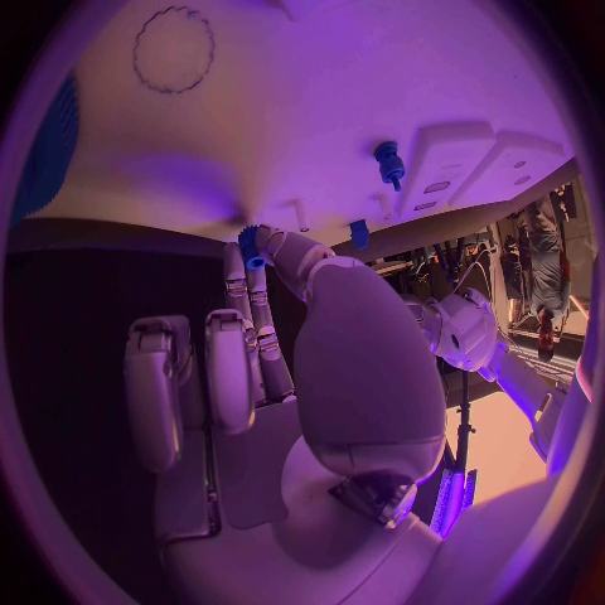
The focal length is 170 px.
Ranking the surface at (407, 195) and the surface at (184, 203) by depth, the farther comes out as the surface at (407, 195).
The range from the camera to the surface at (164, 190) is 6 centimetres.
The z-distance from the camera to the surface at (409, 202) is 13 centimetres.
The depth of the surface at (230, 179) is 8 centimetres.
